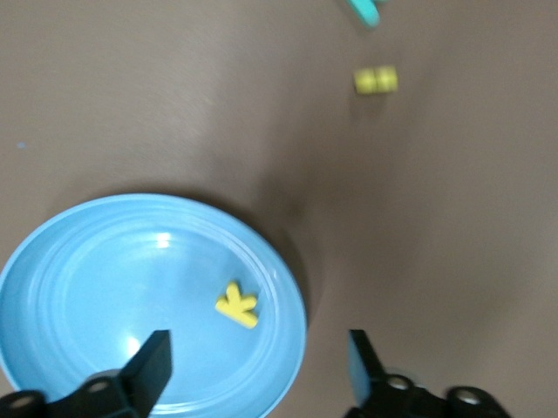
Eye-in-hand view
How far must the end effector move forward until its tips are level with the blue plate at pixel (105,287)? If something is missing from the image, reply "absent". About 0.064 m.
